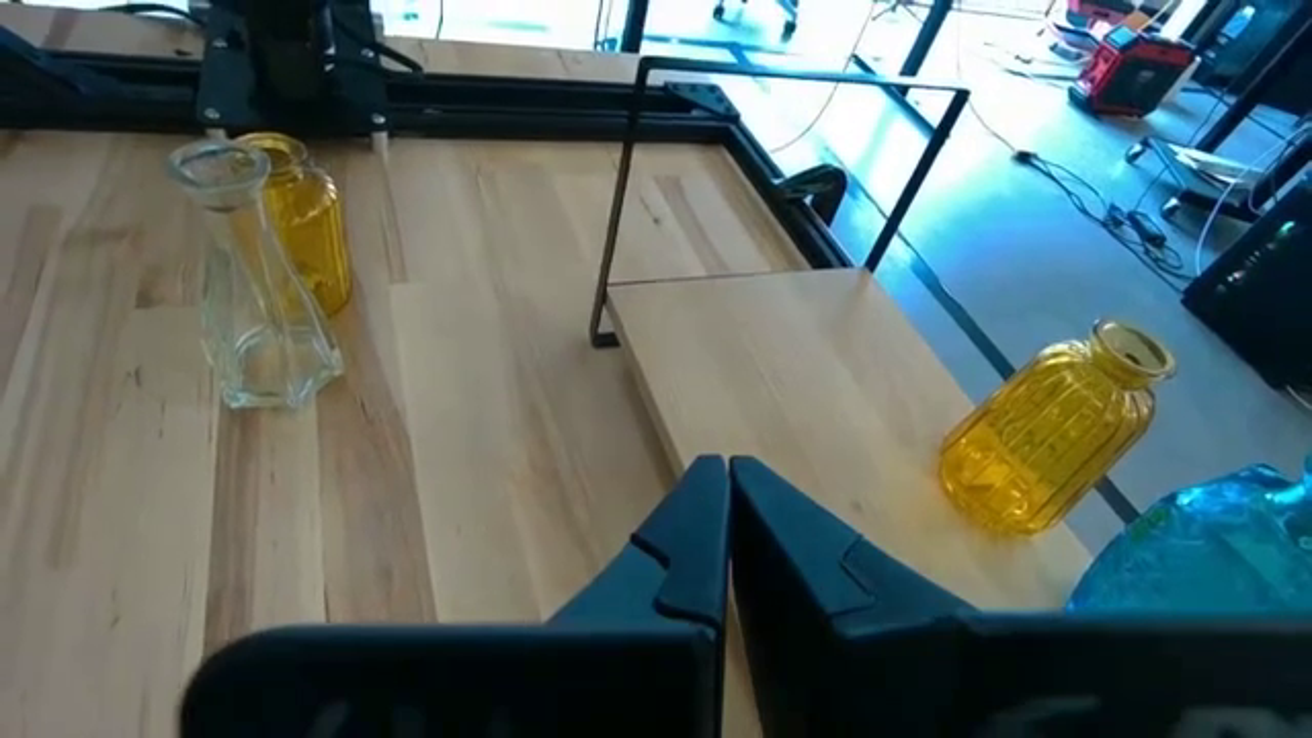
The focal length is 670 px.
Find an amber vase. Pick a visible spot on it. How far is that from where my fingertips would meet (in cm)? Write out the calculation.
Where the fingertips would meet: pixel (731, 484), depth ≈ 10.9 cm
Amber vase: pixel (1050, 431), depth ≈ 30.4 cm
Forward = object depth - fingertip depth = 30.4 - 10.9 = 19.5 cm
Right of the fingertips ≈ 16.6 cm
Down from the fingertips ≈ 0.9 cm
Distance = √(forward² + right² + down²) = √(19.5² + 16.6² + 0.9²) = 25.6 cm
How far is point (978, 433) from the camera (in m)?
0.337
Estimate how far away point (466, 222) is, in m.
0.479
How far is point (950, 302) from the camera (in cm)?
208.9
